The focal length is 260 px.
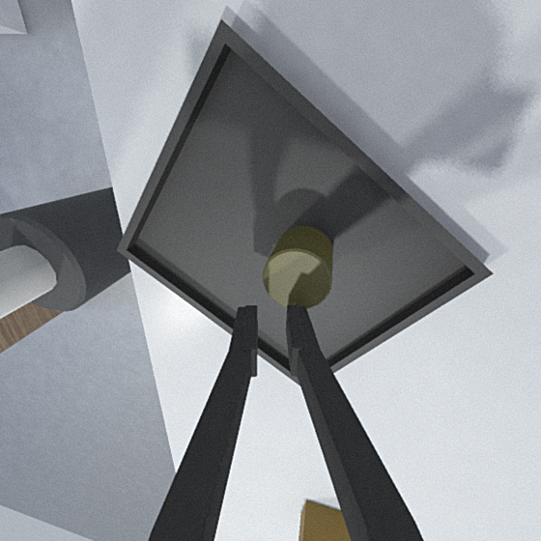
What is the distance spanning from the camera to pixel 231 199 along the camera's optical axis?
16.6cm

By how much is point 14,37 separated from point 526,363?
134.9 cm

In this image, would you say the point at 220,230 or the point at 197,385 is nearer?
the point at 220,230

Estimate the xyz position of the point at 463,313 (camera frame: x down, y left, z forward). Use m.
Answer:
(0.028, -0.125, 0.170)

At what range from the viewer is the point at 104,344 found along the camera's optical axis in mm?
1389

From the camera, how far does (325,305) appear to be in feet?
0.613

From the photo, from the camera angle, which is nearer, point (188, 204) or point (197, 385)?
point (188, 204)

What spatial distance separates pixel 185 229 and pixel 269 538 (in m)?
0.511

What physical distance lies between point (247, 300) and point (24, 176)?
1288mm

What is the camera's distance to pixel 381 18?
115mm

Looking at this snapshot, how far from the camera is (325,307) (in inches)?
7.38

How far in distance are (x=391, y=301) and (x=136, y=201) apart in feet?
0.622

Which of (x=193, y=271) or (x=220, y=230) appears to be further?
(x=193, y=271)

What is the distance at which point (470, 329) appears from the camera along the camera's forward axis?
174mm

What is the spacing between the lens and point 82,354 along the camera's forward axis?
1.478 metres

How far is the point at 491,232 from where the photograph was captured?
14.5 cm

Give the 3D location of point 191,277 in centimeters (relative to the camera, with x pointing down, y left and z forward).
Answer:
(0.6, 6.1, 20.2)
